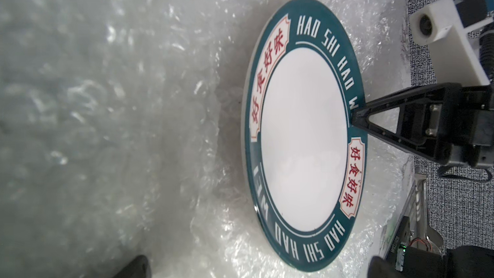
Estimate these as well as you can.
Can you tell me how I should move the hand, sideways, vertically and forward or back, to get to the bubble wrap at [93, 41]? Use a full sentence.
I can touch the bubble wrap with my fingertips by moving 0.055 meters to the left, 0.082 meters up and 0.021 meters forward.

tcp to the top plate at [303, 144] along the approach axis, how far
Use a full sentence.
Along where the gripper points, the separation between its tips and the top plate is 0.086 meters.

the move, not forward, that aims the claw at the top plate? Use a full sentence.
Pointing the fingers straight at the top plate calls for a shift of 0.039 meters to the right and 0.009 meters up.

